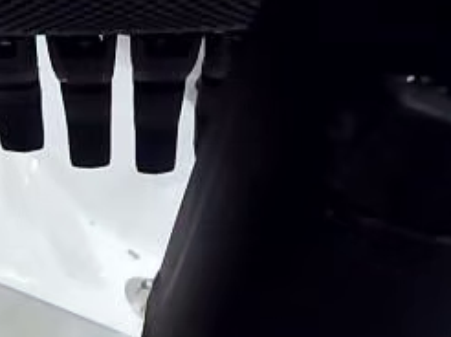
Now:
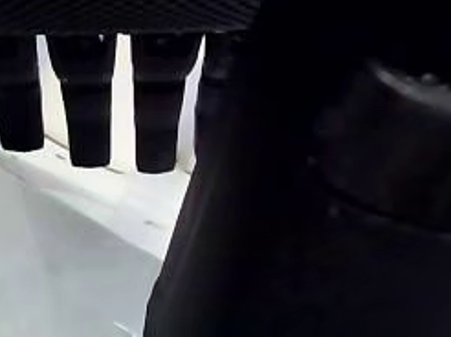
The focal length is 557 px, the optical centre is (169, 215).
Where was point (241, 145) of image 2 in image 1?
on the gripper
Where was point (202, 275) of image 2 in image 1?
on the gripper
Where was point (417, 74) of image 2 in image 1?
on the gripper
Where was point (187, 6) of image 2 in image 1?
on the gripper
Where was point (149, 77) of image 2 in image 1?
on the gripper
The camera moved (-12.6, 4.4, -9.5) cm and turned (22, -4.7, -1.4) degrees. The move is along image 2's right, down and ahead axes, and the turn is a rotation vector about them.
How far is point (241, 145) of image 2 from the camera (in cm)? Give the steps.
Match in image 1: it moves with the camera, so can't triangulate
Depth by eye ≈ 4.5 cm
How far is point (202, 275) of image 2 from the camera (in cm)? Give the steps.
Match in image 1: it moves with the camera, so can't triangulate
Depth by eye ≈ 4.9 cm
